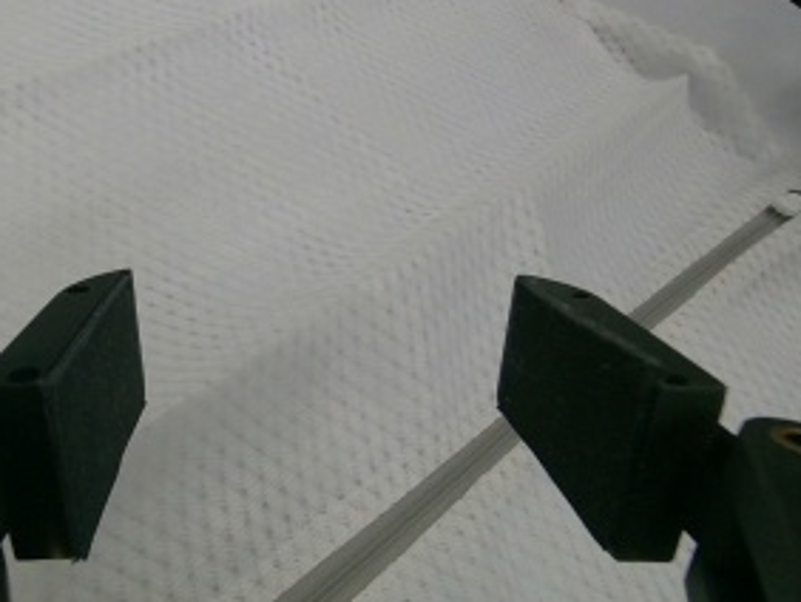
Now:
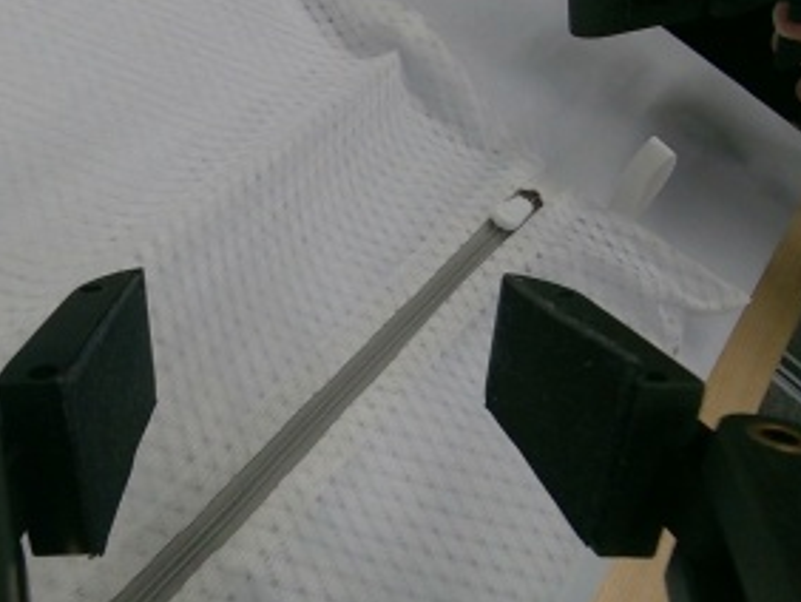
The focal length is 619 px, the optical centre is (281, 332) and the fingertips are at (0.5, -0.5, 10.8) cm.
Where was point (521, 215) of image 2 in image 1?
[799, 206]
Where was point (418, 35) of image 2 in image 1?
[709, 63]
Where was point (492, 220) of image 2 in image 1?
[773, 207]
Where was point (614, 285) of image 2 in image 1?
out of view
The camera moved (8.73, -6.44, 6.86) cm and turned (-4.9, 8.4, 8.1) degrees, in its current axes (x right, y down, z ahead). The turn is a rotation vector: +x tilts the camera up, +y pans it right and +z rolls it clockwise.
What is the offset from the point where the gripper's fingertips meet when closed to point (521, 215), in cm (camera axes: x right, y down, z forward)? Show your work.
Same point in image 1: (799, 206)
Lens distortion: small
Without the rotation = (799, 206) rotated by (4.9, -8.4, -8.1) degrees = (647, 105)
Disparity in x = 647 − 521 = 126 px
Pixels from centre = 647 − 281 = 366 px
Depth = (focal length × move right − pixels from centre × move ahead) / disparity = (619 × 8.73 − 366 × 6.86) / 126 = (5403.87 − 2510.76) / 126 = 2893.11 / 126 = 23.0 cm
Right of the camera = (x − centre x) × depth / focal length = (521 − 281) × 23.0 / 619 = 8.9 cm
Down from the camera = (y − centre y) × depth / focal length = (215 − 332) × 23.0 / 619 = -4.3 cm
From the fingertips = (right, down, depth) − fingertips = (8.9, -4.3, 23.0) − (0.5, -0.5, 10.8) = (8.4, -3.8, 12.2) cm
Between the fingers? no
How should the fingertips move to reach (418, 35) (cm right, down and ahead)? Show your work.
Same point in image 1: (709, 63)
Lens distortion: small
Without the rotation = (709, 63) rotated by (4.9, -8.4, -8.1) degrees = (559, -28)
Disparity in x = 559 − 418 = 141 px
Pixels from centre = 559 − 281 = 278 px
Depth = (focal length × move right − pixels from centre × move ahead) / disparity = (619 × 8.73 − 278 × 6.86) / 141 = (5403.87 − 1907.08) / 141 = 3496.79 / 141 = 24.8 cm
Right of the camera = (x − centre x) × depth / focal length = (418 − 281) × 24.8 / 619 = 5.5 cm
Down from the camera = (y − centre y) × depth / focal length = (35 − 332) × 24.8 / 619 = -11.9 cm
From the fingertips = (right, down, depth) − fingertips = (5.5, -11.9, 24.8) − (0.5, -0.5, 10.8) = (5.0, -11.4, 14.0) cm
Between the fingers? no
